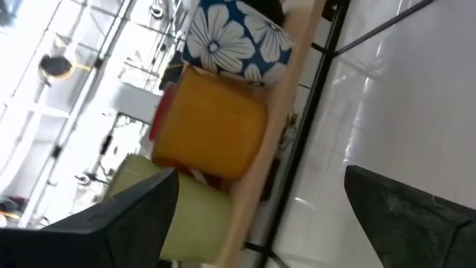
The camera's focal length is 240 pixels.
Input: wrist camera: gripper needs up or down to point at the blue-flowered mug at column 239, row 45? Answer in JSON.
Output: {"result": "up"}
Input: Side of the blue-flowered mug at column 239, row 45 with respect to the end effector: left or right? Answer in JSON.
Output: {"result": "left"}
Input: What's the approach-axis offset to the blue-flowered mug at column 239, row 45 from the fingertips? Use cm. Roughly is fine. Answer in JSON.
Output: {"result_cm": 15}
